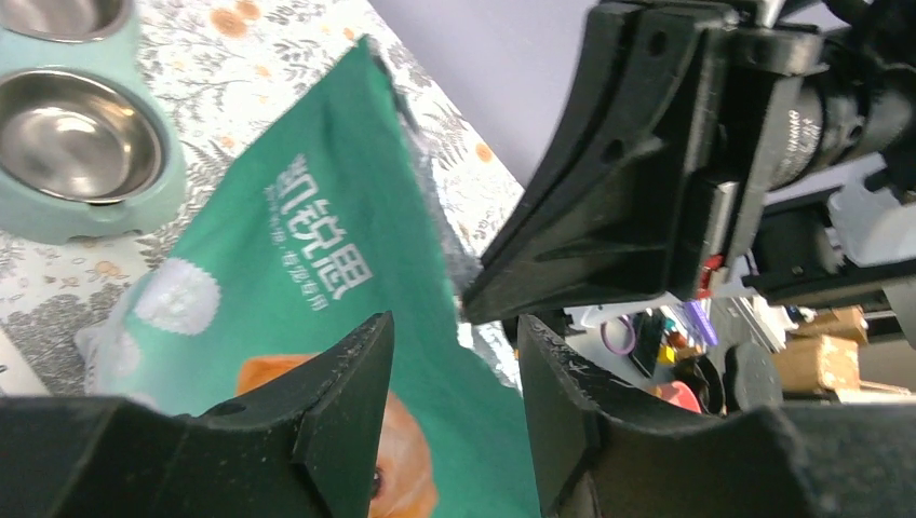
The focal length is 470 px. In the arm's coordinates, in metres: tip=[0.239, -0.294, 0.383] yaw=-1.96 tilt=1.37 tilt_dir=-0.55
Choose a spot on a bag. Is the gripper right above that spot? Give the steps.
Bag: pixel (307, 253)
Going straight down, the gripper lands at: (198, 424)
Error right in the image: about -0.027 m (as if seen from straight overhead; perspective puts the point's pixel right of the landing spot)
Error up in the image: about 0.043 m
Image right, in the arm's axes = (cos(yaw), sin(yaw)) = (cos(-1.96), sin(-1.96)) = (-0.379, -0.925)
Image up, in the arm's axes = (-sin(yaw), cos(yaw)) = (0.925, -0.379)
Move = error right * image right + error up * image up = -0.027 * (-0.379, -0.925) + 0.043 * (0.925, -0.379) = (0.050, 0.009) m
Goal = tip + move = (0.239, -0.294) + (0.050, 0.009) = (0.289, -0.285) m
Distance to move = sqrt(0.050^2 + 0.009^2) = 0.051 m
Lined up (within 0.02 m)? 0.051 >= 0.02, so no
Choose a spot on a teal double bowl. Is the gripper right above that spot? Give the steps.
Teal double bowl: pixel (90, 146)
Going straight down, the gripper lands at: (198, 424)
Error right in the image: about -0.142 m
Error up in the image: about 0.220 m
Image right, in the arm's axes = (cos(yaw), sin(yaw)) = (cos(-1.96), sin(-1.96)) = (-0.379, -0.925)
Image up, in the arm's axes = (-sin(yaw), cos(yaw)) = (0.925, -0.379)
Move = error right * image right + error up * image up = -0.142 * (-0.379, -0.925) + 0.220 * (0.925, -0.379) = (0.257, 0.048) m
Goal = tip + move = (0.239, -0.294) + (0.257, 0.048) = (0.496, -0.246) m
Distance to move = sqrt(0.257^2 + 0.048^2) = 0.261 m
Lined up (within 0.02 m)? 0.261 >= 0.02, so no
